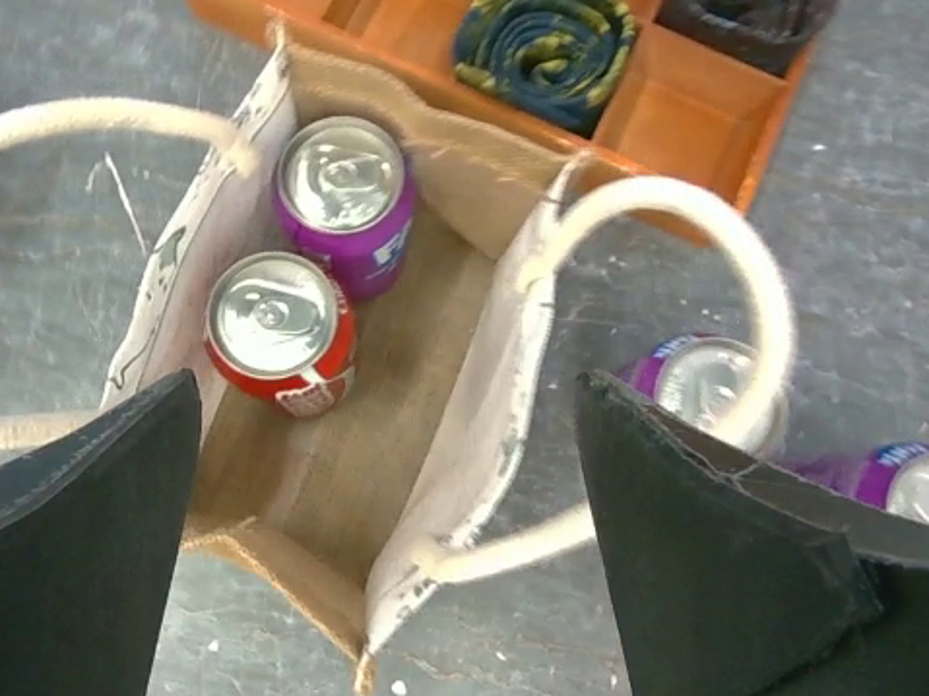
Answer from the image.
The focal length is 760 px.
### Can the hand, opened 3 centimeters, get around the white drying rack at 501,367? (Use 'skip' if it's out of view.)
skip

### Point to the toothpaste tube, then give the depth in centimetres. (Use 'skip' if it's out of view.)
skip

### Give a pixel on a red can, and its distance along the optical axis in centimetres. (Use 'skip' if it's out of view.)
276,324, 31.1 centimeters

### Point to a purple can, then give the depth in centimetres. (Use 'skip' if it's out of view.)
342,181, 32.5 centimeters

